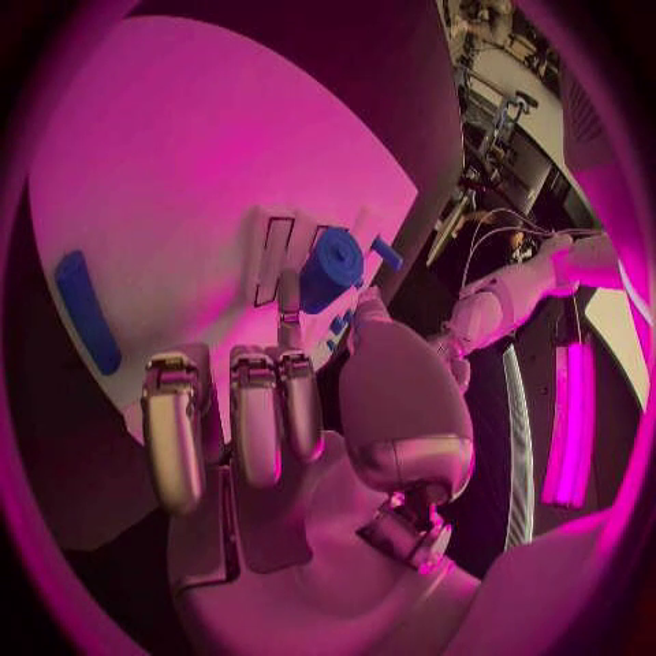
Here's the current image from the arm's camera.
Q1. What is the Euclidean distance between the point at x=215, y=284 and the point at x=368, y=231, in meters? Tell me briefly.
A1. ~0.172 meters

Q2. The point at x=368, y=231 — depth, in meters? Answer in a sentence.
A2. It's roughly 0.202 meters from the lens.

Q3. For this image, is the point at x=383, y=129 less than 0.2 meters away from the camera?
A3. Yep.

